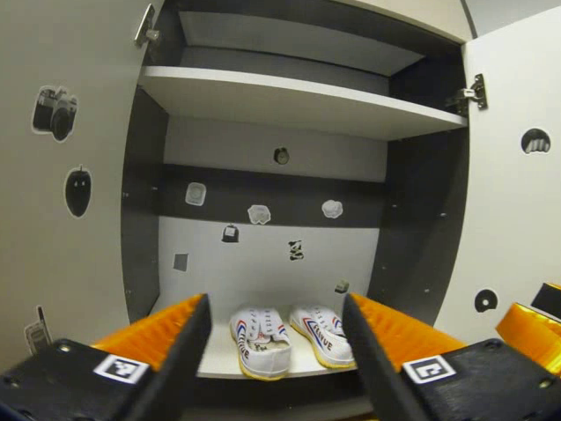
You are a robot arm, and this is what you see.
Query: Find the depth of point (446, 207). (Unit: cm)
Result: I'd estimate 41.5 cm.
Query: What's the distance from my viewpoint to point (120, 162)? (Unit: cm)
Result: Close to 27.3 cm.
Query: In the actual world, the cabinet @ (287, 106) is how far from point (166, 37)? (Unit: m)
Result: Around 0.225 m.
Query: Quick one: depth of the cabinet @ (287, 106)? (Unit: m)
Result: Looks like 0.375 m.
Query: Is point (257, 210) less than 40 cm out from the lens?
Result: Nope
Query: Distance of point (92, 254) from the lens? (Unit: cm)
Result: I'd estimate 21.7 cm.
